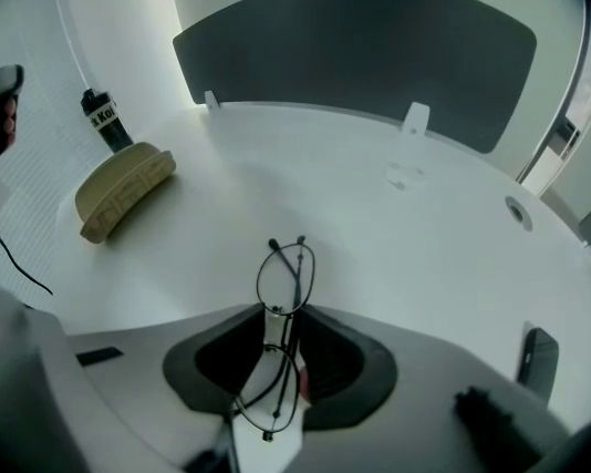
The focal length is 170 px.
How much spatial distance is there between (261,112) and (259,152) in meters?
0.19

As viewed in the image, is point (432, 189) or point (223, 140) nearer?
point (432, 189)

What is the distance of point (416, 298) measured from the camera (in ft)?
0.38

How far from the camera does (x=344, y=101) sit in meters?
0.26

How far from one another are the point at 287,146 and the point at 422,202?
0.641 ft

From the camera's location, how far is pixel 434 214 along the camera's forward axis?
6.07 inches

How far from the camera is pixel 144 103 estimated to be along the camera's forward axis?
1.327 ft

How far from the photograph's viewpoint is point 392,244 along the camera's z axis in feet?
0.47

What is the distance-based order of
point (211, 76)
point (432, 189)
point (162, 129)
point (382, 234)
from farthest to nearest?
1. point (162, 129)
2. point (211, 76)
3. point (432, 189)
4. point (382, 234)

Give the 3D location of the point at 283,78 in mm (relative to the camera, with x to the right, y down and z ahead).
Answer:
(-19, -333, 266)

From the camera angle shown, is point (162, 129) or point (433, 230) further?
point (162, 129)

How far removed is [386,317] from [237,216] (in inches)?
6.39

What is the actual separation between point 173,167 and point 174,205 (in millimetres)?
54

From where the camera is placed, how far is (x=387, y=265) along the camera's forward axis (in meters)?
0.13

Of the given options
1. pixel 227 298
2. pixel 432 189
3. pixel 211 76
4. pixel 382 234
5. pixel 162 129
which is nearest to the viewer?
pixel 227 298

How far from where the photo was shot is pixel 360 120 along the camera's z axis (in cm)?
27.2

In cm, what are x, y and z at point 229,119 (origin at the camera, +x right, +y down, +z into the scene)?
(-15.3, -27.6, 32.2)

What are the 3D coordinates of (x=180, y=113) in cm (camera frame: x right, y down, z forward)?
(-42.3, -45.2, 44.6)

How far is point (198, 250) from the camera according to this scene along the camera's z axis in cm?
15.1

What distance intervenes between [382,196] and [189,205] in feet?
0.75

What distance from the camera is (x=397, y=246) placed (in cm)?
14.0

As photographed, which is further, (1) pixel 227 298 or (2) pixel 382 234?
(2) pixel 382 234

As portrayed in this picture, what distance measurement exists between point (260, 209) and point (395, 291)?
145mm
